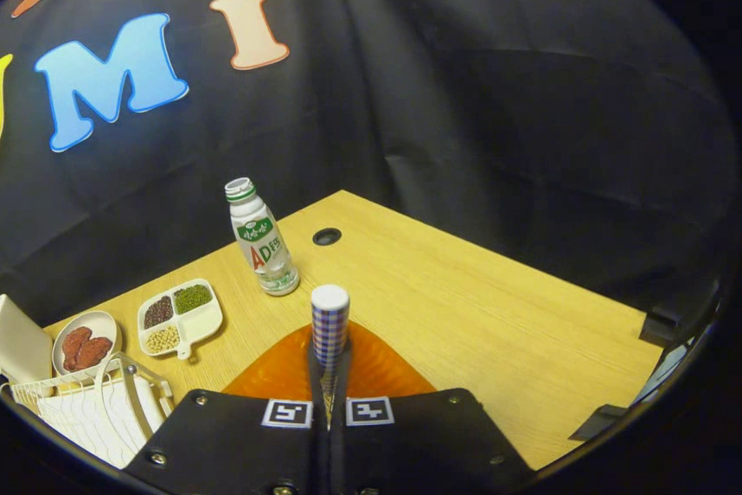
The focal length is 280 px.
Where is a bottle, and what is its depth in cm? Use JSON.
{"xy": [259, 238], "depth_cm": 36.0}
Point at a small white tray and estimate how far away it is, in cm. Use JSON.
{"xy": [197, 324], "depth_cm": 35.9}
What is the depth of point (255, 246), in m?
0.362
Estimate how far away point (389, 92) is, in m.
0.727
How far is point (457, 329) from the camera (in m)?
0.294
